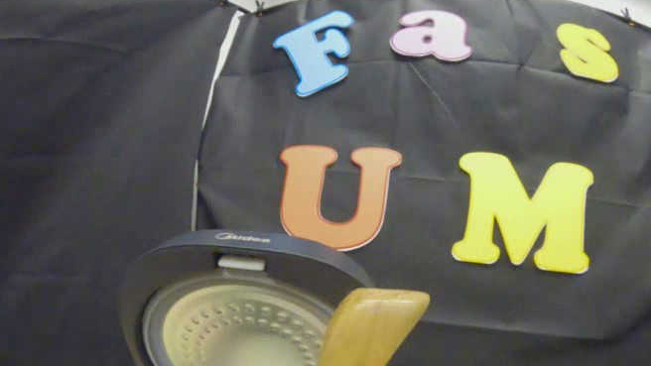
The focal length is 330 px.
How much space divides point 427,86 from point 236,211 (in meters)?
0.64

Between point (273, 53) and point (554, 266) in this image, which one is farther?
point (273, 53)

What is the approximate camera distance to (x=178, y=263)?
0.16m

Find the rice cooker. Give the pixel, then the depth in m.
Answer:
(224,327), 0.187 m

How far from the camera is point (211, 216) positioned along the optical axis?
858 millimetres

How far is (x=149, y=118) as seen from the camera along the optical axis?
0.78 metres

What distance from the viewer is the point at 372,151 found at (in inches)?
31.92

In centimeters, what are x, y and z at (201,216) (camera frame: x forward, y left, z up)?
(87.0, 35.7, -9.7)

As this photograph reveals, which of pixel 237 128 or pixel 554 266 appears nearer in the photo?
pixel 554 266

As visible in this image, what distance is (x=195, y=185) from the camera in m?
0.90

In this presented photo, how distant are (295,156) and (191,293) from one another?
2.299ft

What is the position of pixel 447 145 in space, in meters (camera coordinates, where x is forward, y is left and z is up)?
(0.752, -0.297, 0.118)

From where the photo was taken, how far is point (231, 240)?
164mm

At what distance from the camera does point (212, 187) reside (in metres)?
0.88

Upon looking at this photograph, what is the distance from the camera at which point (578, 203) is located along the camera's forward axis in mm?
603

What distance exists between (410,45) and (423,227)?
59.1 centimetres

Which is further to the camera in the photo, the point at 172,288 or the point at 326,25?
the point at 326,25

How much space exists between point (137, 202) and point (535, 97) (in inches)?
42.88

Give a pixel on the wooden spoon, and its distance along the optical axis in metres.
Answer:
[356,357], 0.084 metres
